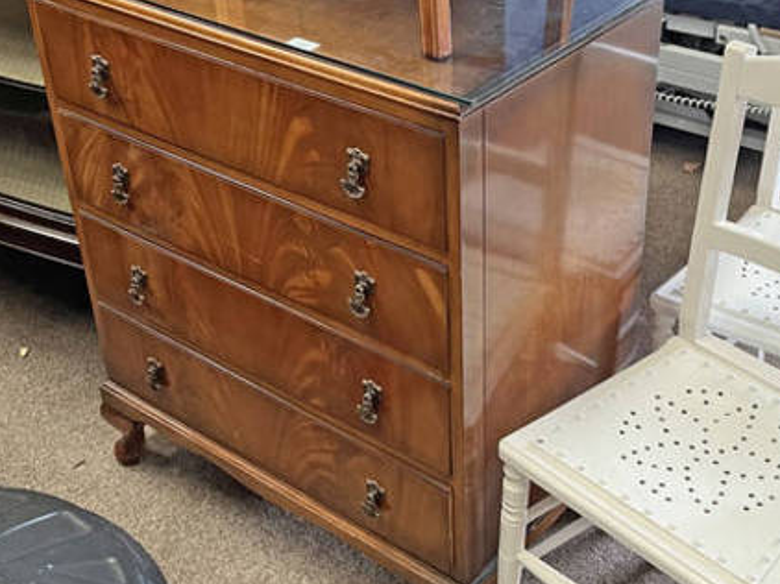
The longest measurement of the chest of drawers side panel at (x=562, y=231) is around 0.70 meters.
